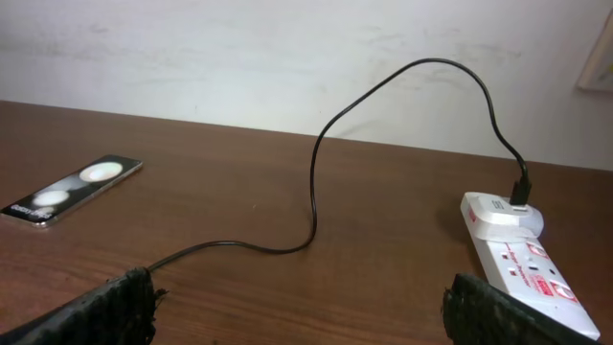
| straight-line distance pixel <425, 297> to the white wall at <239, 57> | 50 cm |
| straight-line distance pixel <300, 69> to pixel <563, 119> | 47 cm |
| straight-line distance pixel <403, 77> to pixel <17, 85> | 84 cm |
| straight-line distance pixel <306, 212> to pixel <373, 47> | 32 cm |
